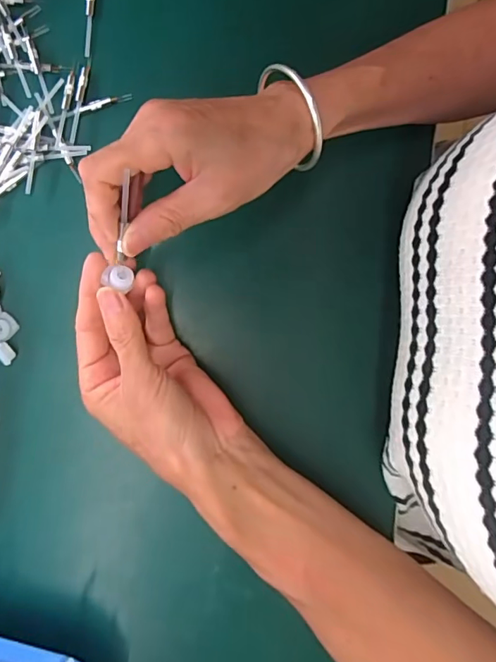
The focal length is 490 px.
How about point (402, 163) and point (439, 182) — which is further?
point (402, 163)

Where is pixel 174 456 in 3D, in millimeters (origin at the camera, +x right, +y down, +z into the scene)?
(-43, 59, 271)

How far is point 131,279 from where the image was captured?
27.5 cm

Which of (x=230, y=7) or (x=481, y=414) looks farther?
(x=230, y=7)

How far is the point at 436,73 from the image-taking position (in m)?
0.287

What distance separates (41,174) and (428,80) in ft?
0.841

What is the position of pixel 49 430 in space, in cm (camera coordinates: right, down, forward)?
(-13.9, 6.3, 33.4)

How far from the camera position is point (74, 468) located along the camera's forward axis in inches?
13.35

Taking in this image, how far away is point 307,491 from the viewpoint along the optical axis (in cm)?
32.2

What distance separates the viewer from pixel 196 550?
35.5 cm

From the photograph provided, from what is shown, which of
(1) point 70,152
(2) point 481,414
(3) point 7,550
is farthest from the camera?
(3) point 7,550

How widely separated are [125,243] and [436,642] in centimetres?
25.7

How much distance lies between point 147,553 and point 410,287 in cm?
23.7

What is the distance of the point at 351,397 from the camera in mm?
371

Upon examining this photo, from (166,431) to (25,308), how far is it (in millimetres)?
141

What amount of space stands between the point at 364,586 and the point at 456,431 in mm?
107

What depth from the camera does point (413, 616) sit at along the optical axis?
32.0 cm

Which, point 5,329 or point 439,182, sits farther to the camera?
point 5,329

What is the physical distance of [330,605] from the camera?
1.019 feet

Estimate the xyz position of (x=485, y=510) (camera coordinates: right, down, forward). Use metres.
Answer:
(0.091, 0.065, 0.252)

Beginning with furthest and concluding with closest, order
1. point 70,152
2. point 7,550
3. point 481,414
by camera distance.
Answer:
point 7,550 → point 70,152 → point 481,414

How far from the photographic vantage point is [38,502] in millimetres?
339

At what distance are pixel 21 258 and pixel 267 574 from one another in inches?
9.41
